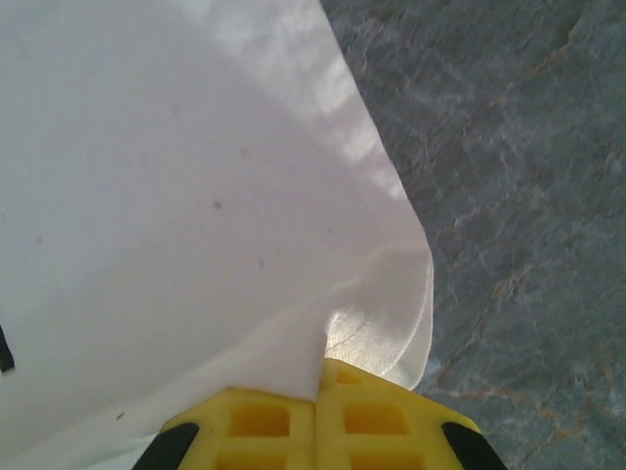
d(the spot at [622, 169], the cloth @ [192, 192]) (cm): 21.4
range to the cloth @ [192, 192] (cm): 18.5
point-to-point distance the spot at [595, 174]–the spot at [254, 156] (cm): 17.1
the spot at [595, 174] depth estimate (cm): 19.6
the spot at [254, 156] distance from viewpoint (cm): 18.7
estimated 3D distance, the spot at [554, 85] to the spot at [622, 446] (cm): 18.6
